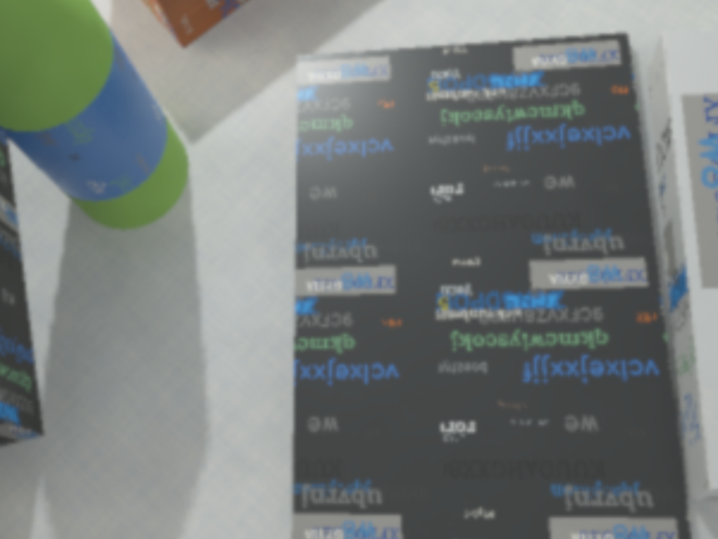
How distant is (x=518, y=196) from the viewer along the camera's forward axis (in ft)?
1.472

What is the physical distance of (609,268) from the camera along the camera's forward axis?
0.436 metres

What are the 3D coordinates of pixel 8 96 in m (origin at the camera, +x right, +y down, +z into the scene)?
(-0.124, -0.061, 0.339)

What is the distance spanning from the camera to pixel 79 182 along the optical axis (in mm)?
414

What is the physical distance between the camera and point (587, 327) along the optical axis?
429 millimetres

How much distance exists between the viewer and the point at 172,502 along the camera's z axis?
0.434 m

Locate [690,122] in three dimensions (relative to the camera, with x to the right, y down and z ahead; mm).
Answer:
(136, -61, 421)

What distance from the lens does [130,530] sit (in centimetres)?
43.3

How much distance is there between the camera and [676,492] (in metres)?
0.408

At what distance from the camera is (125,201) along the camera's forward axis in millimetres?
442

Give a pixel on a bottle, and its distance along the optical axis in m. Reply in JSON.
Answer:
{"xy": [17, 34], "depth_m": 0.321}
